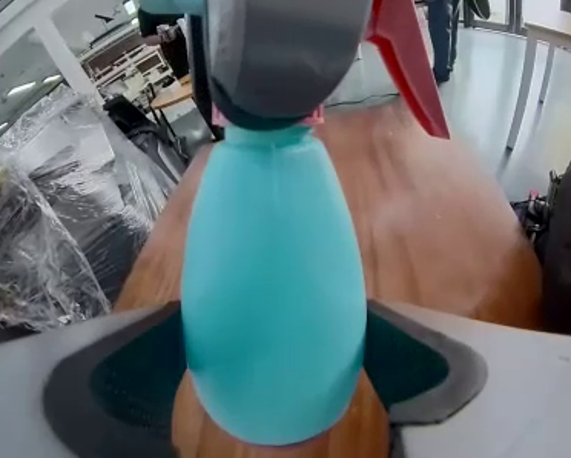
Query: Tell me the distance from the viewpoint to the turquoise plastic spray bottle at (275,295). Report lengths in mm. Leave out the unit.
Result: 59
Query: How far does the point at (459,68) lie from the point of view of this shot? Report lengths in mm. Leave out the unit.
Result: 1700
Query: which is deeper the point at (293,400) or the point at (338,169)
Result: point at (338,169)
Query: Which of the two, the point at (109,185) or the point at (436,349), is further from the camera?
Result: point at (109,185)
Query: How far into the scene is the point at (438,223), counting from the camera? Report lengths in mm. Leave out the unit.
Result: 265
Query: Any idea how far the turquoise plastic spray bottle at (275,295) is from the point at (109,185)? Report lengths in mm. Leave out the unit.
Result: 580
